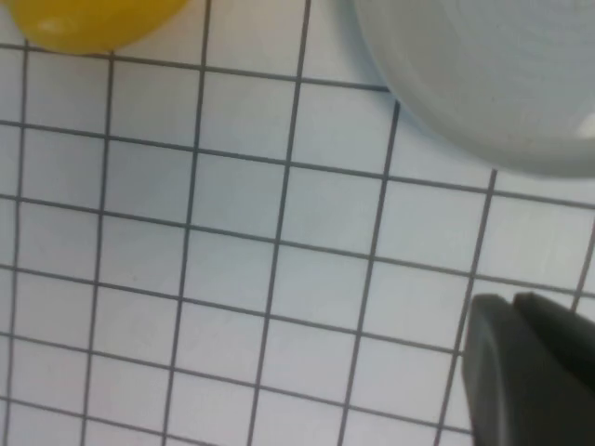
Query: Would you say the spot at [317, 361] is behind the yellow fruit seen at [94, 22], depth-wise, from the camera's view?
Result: Yes
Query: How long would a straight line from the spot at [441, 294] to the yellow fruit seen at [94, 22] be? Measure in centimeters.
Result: 19.7 cm
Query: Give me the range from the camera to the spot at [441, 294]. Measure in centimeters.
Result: 27.4 cm
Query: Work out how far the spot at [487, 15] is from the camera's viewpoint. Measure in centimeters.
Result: 24.7 cm
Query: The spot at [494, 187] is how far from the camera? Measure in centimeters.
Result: 26.1 cm
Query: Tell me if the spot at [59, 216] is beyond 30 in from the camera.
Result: No
